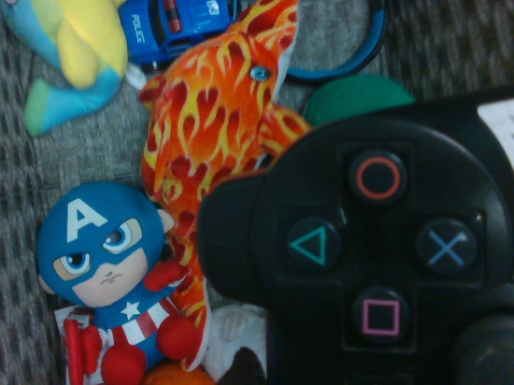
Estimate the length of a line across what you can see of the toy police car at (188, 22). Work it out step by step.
True span ≈ 9.1 cm
Edge pixels: (127, 36), (229, 13)
Apparent span = √((229 - 127)² + (36 - 13)²) = 105 px
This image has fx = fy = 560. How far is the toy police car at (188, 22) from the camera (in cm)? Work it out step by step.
Depth = focal length × true span / apparent span = 560 × 9.1 / 105 = 48.5 cm
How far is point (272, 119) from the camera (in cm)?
46.1
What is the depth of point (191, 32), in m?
0.485
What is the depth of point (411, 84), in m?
0.477
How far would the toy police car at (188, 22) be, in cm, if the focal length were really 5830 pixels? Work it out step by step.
Depth = focal length × true span / apparent span = 5830 × 9.1 / 105 = 505.3 cm
